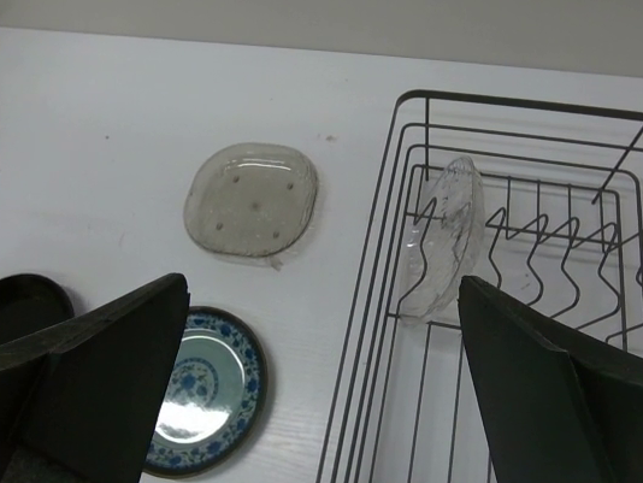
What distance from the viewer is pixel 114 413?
0.347ft

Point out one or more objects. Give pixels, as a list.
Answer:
- dish rack [534,109]
- clear glass plate [443,242]

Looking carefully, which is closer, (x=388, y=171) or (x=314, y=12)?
(x=388, y=171)

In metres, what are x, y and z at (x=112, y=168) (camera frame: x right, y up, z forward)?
(-0.255, 0.090, 0.583)

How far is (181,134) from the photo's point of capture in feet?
1.950

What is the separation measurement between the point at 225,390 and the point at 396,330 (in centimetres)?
16.9

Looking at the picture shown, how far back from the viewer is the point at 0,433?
7.2 centimetres

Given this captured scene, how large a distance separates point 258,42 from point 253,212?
268 mm

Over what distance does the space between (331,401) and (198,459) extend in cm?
12.5

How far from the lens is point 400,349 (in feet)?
1.452

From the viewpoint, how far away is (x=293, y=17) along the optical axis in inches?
23.40

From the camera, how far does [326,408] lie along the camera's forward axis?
0.428 metres

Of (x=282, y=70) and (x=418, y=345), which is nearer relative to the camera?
(x=418, y=345)

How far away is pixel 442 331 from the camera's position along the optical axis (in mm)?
444

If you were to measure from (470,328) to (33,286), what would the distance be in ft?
1.668

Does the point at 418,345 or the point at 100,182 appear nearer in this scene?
the point at 418,345

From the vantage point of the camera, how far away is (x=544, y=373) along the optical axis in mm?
86

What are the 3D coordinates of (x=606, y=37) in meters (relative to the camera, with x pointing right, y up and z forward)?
(0.323, 0.231, 0.512)
